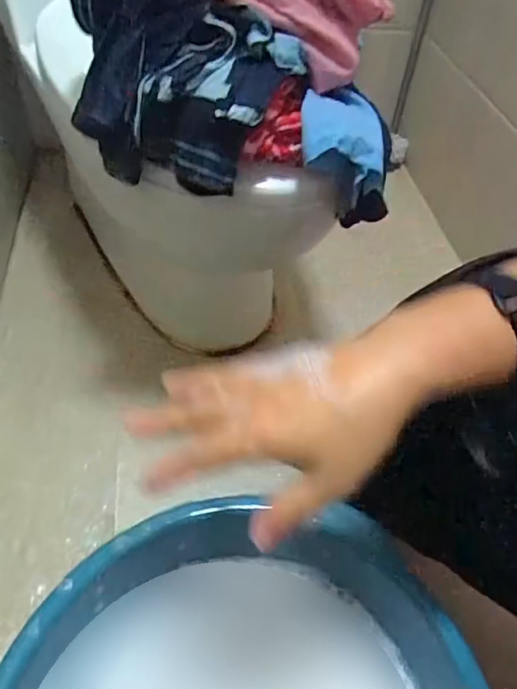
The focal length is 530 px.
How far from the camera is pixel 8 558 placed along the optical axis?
2.133 ft

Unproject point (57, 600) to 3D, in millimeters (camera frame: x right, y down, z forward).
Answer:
(-156, 197, 434)

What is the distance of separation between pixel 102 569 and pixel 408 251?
0.79m

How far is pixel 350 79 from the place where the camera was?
1.655 feet

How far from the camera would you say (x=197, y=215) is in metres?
0.53

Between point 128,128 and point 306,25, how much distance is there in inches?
7.30

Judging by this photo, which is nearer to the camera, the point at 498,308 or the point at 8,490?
the point at 498,308

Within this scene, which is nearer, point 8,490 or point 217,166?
point 217,166

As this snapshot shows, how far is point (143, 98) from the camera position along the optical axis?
0.45m

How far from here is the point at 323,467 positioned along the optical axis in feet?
0.90

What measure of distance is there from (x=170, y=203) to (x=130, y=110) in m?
0.10

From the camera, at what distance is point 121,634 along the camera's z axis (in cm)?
51.4

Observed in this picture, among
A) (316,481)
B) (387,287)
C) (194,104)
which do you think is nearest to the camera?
(316,481)

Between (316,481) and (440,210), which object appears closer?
(316,481)

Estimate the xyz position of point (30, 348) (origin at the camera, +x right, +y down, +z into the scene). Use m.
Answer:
(-0.397, 0.005, 0.934)

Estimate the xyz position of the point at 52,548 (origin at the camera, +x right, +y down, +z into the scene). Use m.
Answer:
(-0.245, 0.241, 0.661)

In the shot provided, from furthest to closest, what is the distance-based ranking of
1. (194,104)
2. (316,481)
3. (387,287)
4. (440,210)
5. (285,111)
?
1. (440,210)
2. (387,287)
3. (285,111)
4. (194,104)
5. (316,481)

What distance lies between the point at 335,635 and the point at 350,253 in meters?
0.68

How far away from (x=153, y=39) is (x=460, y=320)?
14.26 inches

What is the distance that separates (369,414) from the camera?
27.8cm

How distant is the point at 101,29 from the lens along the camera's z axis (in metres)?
0.46

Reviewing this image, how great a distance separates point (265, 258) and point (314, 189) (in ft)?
0.39

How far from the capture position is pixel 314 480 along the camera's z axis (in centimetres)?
27.6
